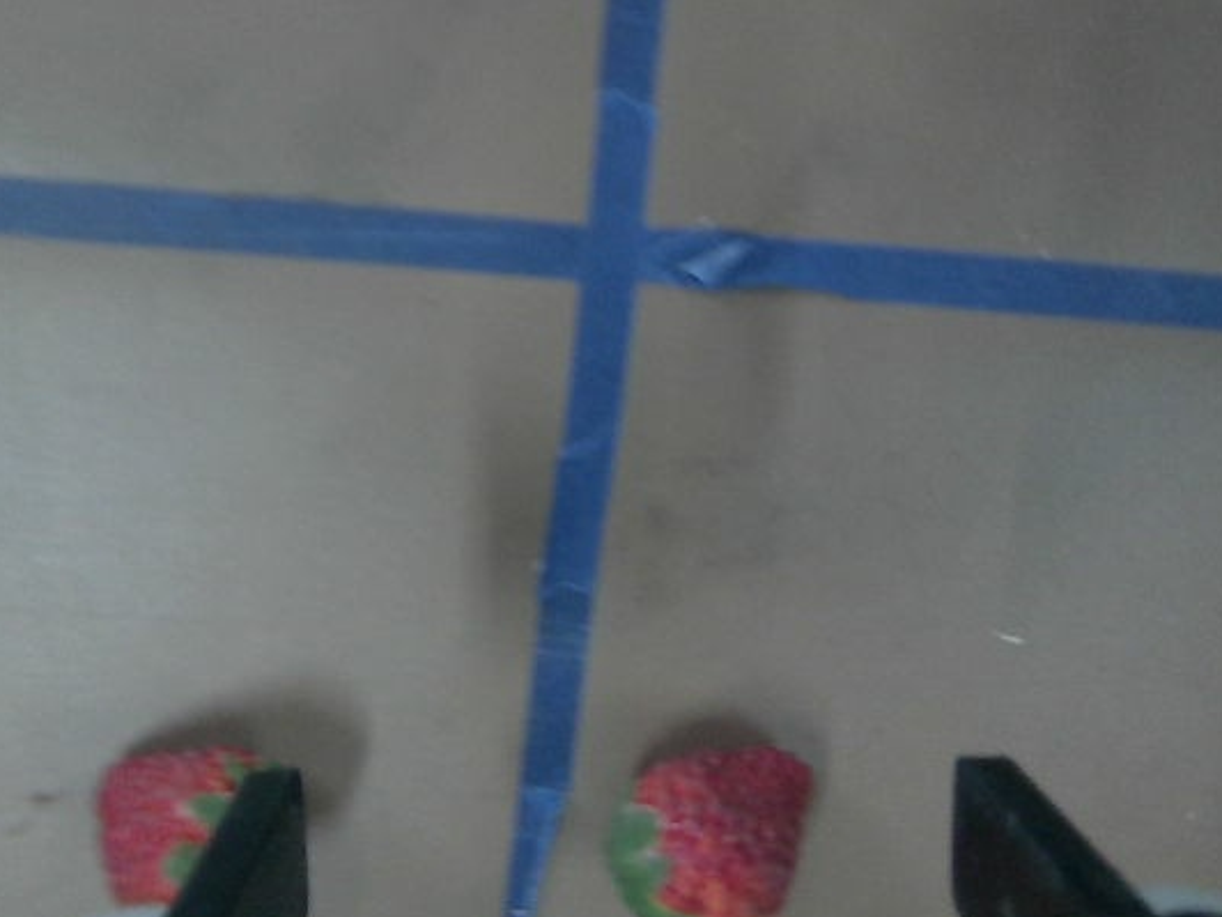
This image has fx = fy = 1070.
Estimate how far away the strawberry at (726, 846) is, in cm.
18.4
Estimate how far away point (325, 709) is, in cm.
19.8
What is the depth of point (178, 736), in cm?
19.8
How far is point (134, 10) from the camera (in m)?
0.175
